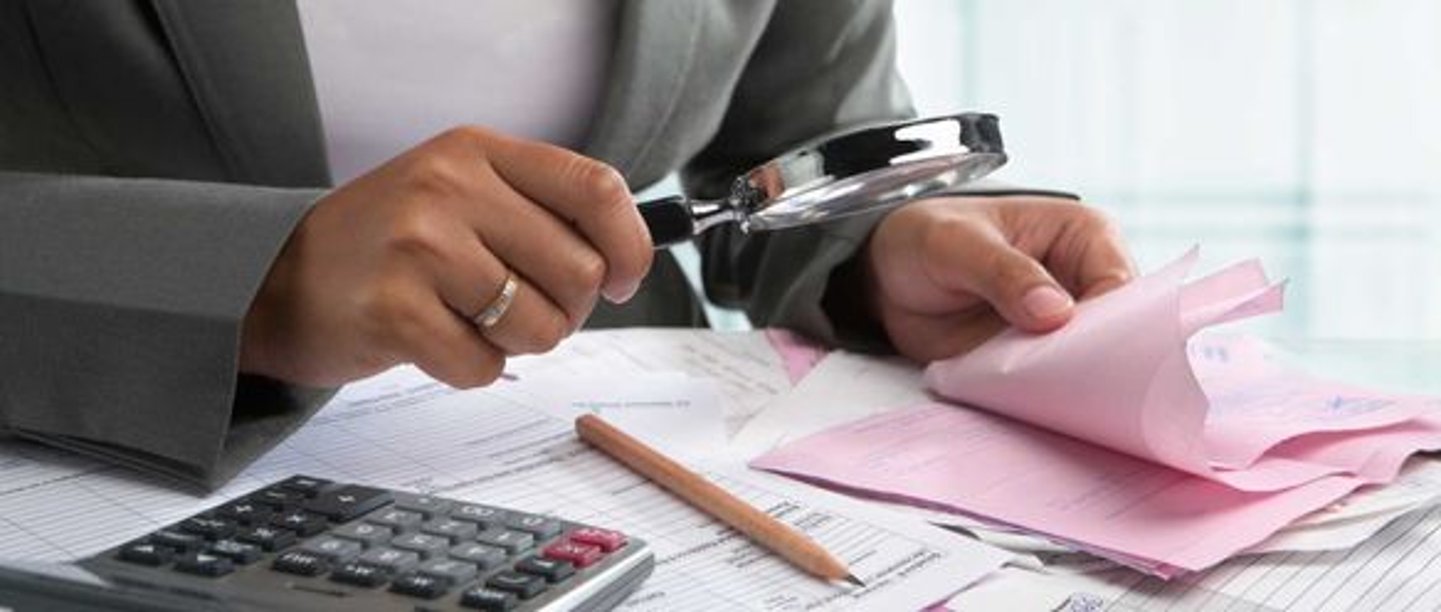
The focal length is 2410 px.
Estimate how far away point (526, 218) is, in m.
0.664
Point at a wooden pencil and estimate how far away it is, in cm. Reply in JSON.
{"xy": [714, 499], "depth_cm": 64.0}
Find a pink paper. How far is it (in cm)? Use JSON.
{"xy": [1049, 484], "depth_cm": 67.9}
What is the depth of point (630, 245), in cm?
67.5
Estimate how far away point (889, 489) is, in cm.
67.0
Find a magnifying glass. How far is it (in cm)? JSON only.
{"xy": [842, 178], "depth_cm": 72.0}
